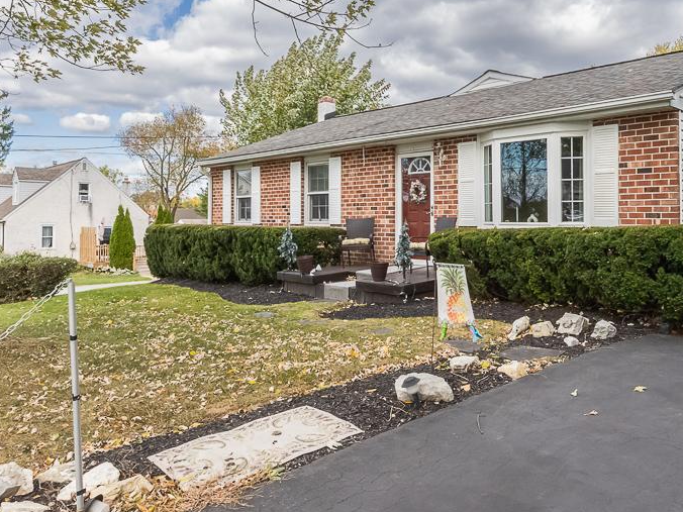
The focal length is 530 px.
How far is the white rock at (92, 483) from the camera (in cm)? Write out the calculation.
Endpoints: (58, 499), (117, 468)
True size ≈ 36.1 cm
Size in the image = √((117 − 58)² + (499 − 468)²) = 67 px
Depth = focal length × true size ÷ size in the image = 530 × 36.1 ÷ 67 = 285.6 cm
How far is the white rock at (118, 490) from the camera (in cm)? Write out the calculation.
Endpoints: (90, 496), (150, 479)
True size ≈ 32.4 cm
Size in the image = √((150 − 90)² + (496 − 479)²) = 62 px
Depth = focal length × true size ÷ size in the image = 530 × 32.4 ÷ 62 = 277.0 cm
